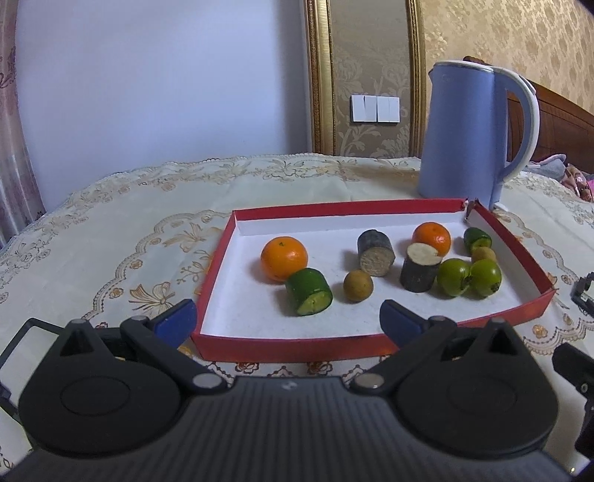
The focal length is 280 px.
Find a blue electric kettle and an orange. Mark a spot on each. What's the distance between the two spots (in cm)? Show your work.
Blue electric kettle: pixel (464, 148), depth ~ 32.6 cm
Orange: pixel (283, 256), depth ~ 24.5 cm
Offset in the image plane ~ 29.6 cm
Depth offset = 32.6 - 24.5 = 8.1 cm
Distance = sqrt(offset in the image plane**2 + depth offset**2) = sqrt(29.6**2 + 8.1**2) = 30.7 cm
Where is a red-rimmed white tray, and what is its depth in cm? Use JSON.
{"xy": [248, 320], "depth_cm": 22.2}
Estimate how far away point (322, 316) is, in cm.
22.0
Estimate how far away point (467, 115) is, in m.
0.305
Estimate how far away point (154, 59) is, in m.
0.737
